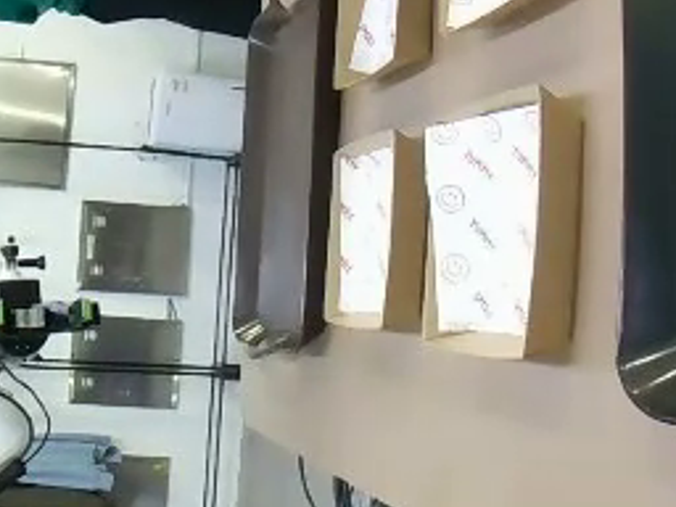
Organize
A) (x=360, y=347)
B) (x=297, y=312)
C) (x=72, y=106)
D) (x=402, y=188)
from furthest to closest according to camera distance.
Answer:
1. (x=72, y=106)
2. (x=297, y=312)
3. (x=360, y=347)
4. (x=402, y=188)

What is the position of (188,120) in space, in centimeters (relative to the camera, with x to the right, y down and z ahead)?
(-68.9, -63.5, 445.4)

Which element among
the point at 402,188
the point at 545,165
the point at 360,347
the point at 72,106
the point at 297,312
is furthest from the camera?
the point at 72,106

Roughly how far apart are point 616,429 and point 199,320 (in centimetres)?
411.2

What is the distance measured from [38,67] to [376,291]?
13.033ft

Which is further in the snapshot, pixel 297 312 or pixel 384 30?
pixel 297 312

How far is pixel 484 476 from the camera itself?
56.8 cm

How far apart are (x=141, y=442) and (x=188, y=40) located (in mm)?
1920

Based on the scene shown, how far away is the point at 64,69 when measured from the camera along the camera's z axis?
4.35 metres

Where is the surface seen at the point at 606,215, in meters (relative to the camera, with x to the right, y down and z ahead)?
(0.135, -0.021, 0.473)

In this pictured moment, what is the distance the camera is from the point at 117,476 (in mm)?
4297

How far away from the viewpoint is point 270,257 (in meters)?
1.05

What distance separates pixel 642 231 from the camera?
1.346 feet

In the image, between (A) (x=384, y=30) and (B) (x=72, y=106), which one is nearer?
(A) (x=384, y=30)

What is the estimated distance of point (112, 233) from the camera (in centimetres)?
438.6

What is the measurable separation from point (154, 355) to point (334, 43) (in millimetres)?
3674

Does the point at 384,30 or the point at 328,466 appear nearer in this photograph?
the point at 384,30

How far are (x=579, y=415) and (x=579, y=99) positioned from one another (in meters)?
0.17

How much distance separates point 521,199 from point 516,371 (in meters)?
0.10

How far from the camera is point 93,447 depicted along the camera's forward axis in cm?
413.9

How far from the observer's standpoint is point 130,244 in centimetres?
441.0

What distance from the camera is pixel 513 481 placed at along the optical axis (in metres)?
0.53

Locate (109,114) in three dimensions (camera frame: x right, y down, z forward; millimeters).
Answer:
(-1052, -663, 4377)
